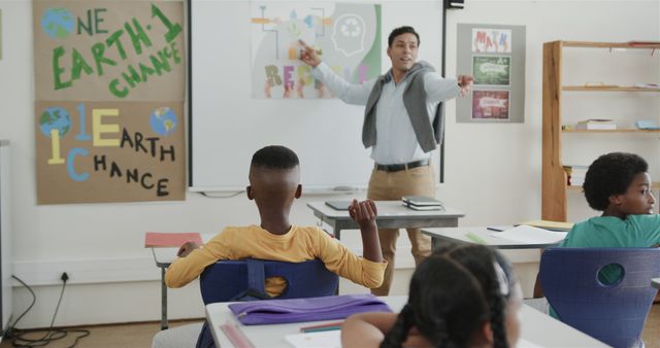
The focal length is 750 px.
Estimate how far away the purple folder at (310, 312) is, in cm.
155.8
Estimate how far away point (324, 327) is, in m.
1.47
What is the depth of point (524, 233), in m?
3.14
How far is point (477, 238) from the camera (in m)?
3.06
